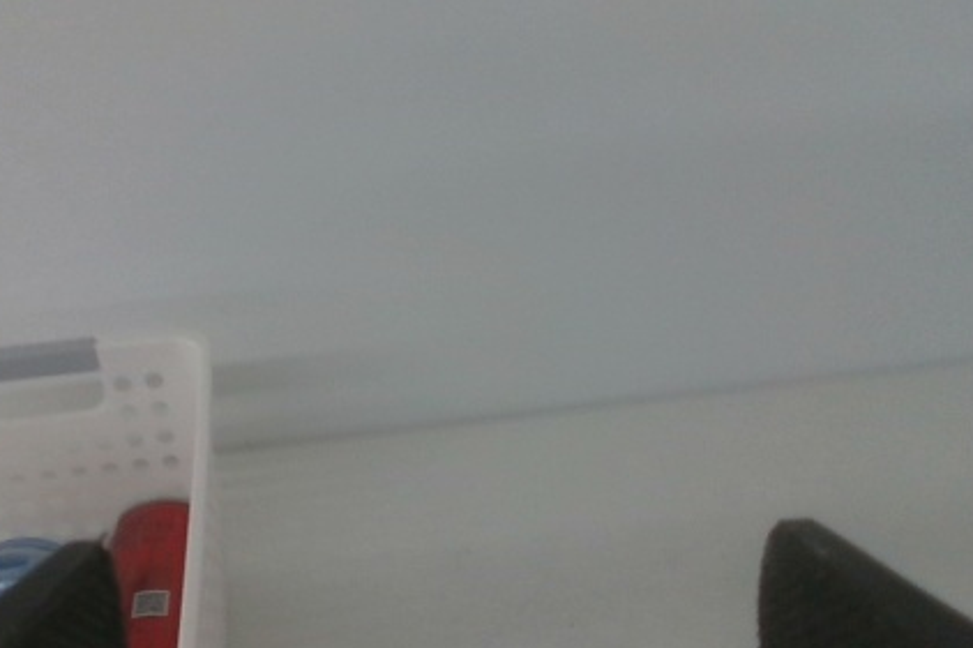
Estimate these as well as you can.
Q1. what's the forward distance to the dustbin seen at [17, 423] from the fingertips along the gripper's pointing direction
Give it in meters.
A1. Estimated 0.35 m.

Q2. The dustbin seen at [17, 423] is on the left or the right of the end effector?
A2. left

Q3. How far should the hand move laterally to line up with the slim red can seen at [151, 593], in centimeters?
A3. About 12 cm left.

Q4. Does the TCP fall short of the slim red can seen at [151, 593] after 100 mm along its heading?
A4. yes

